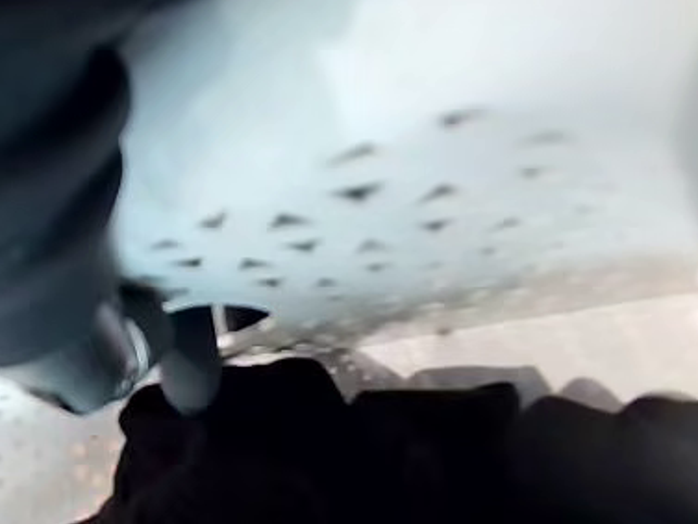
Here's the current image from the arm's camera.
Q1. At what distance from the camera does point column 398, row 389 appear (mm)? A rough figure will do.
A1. 256

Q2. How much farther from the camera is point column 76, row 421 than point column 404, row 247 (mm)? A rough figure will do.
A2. 152

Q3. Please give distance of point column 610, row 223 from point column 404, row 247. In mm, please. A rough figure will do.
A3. 40

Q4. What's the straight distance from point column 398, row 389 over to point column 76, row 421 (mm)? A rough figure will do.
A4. 159

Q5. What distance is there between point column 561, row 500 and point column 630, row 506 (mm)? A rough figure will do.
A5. 19

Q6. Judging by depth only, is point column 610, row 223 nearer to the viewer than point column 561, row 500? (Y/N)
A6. Y

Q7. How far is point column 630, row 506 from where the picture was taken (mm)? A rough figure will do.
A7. 194

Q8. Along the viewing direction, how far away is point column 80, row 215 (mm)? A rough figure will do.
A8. 62

